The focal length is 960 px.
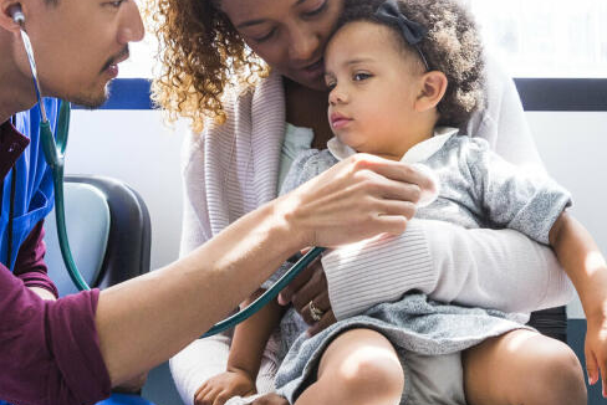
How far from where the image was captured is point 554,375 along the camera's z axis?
1.06m

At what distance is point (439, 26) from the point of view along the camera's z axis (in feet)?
4.22

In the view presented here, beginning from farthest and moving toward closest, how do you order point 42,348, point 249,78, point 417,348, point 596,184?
point 596,184
point 249,78
point 417,348
point 42,348

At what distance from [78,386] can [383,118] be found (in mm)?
554

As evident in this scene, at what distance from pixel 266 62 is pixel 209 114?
0.12m

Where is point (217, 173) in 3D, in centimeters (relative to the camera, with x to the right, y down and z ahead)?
(-13, -4, 141)

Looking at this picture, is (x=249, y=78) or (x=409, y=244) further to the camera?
(x=249, y=78)

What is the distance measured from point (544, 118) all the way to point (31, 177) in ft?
3.13

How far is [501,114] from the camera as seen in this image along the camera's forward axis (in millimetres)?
1393

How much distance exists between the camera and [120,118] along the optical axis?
5.99ft

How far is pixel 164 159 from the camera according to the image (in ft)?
6.02

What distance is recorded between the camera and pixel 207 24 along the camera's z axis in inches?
58.2

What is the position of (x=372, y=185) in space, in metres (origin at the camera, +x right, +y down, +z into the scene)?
(0.07, -0.02, 1.02)

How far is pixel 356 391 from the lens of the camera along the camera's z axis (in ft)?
3.38

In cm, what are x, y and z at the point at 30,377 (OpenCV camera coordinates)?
(-26, 16, 91)

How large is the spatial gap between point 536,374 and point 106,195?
81 centimetres

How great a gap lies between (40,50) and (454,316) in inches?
22.2

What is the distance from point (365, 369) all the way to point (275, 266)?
0.15m

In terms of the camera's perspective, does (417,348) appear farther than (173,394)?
No

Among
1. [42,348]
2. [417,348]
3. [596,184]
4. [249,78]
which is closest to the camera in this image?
[42,348]

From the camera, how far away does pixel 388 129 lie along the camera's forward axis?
129cm

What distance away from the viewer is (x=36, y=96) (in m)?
1.11
